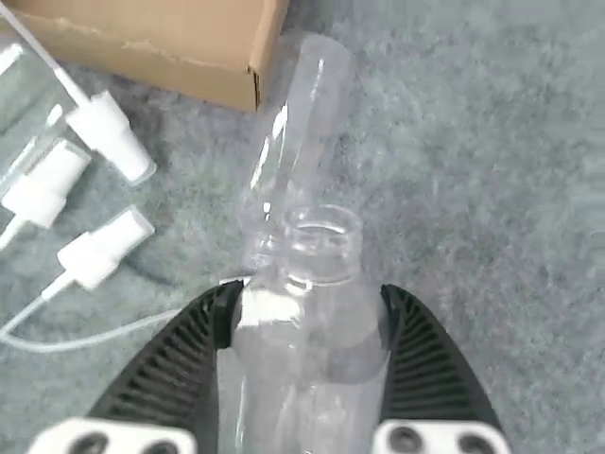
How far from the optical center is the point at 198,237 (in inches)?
8.76

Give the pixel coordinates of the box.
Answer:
[162, 43]

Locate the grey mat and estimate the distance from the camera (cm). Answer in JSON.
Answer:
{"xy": [492, 170], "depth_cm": 24.4}

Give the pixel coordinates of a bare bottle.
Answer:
[307,355]

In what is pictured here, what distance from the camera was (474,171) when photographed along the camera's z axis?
24.3cm

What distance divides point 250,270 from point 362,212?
0.068 m

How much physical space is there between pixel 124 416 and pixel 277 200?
15.8 cm

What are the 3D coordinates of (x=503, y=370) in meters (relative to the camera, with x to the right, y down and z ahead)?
(0.103, 0.077, 0.230)

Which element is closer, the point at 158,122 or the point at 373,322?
the point at 373,322

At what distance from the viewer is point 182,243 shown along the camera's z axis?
0.726ft

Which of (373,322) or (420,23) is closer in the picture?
(373,322)

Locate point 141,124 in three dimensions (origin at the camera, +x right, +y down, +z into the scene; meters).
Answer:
(-0.090, -0.055, 0.226)

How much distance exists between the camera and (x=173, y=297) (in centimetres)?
21.7

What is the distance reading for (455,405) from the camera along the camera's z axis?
84 mm

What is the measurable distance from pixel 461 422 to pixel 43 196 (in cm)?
20.2

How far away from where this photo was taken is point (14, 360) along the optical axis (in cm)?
20.6

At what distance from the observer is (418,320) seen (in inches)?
4.46

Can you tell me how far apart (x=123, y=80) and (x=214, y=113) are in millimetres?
51

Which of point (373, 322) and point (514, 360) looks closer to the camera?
point (373, 322)

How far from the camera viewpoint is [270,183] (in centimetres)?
22.9
